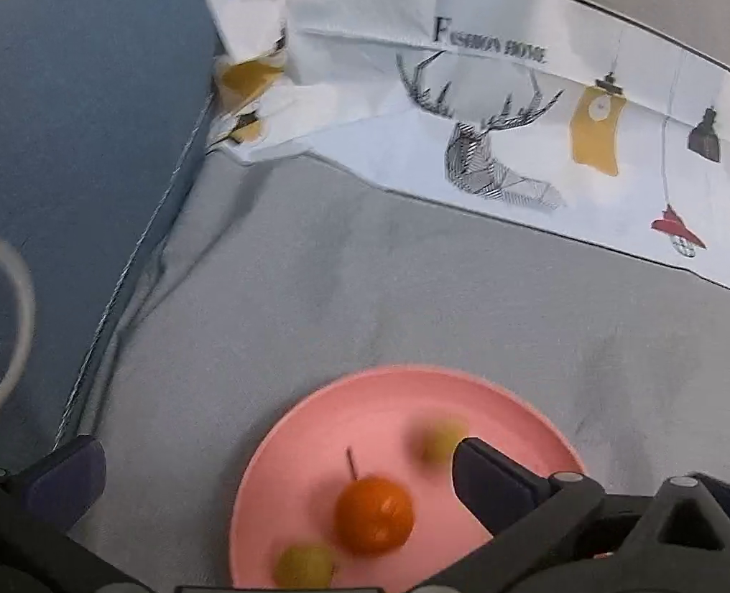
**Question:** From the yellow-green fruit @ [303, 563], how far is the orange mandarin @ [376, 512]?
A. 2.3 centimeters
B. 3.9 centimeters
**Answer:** B

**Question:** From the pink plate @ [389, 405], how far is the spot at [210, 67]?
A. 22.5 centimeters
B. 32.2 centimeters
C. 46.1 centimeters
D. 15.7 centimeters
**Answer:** B

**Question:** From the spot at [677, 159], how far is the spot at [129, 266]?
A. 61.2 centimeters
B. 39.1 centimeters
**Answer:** A

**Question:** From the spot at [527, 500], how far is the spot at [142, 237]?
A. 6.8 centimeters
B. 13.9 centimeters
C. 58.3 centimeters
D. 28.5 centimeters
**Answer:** D

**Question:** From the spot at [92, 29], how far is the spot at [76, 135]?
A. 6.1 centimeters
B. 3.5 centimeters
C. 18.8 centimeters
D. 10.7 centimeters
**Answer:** D

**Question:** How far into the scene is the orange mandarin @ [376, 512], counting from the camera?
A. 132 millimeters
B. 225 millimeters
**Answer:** B

